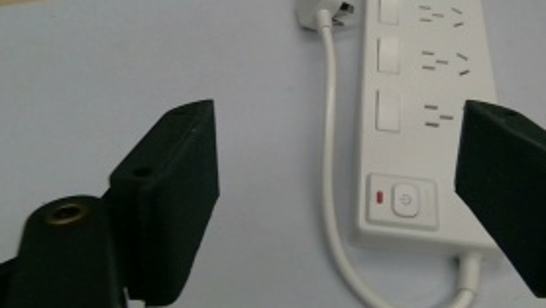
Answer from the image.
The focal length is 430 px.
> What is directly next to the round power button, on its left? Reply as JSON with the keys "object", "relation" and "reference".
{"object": "small indicator light", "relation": "next to", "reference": "power button"}
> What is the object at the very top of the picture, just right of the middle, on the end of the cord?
a power plug
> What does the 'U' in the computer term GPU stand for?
unit
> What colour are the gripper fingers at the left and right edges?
black
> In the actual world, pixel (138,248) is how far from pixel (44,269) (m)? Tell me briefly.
About 0.016 m apart.
